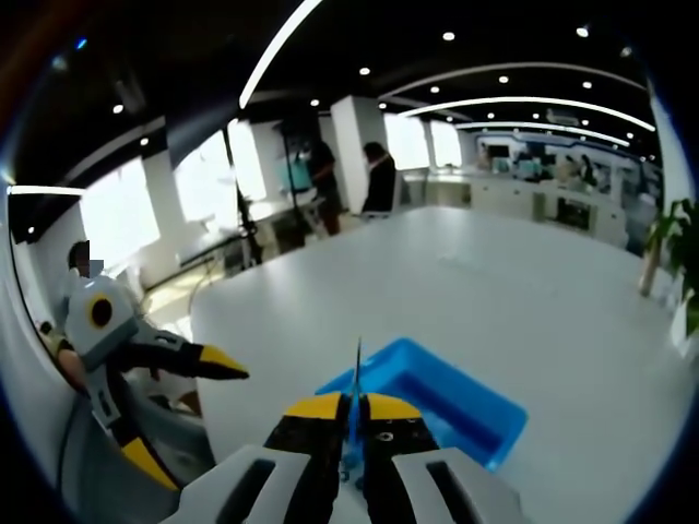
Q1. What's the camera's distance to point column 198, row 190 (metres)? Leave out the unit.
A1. 3.11

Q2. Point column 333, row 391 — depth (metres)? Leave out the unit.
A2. 0.21

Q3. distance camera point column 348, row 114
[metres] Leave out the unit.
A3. 3.33

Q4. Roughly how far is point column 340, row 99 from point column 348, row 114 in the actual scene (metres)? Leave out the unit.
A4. 0.40

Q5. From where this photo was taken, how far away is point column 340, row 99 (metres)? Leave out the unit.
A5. 3.30

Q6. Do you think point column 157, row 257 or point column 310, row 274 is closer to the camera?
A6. point column 310, row 274

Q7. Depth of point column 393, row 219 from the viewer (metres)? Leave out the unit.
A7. 0.96

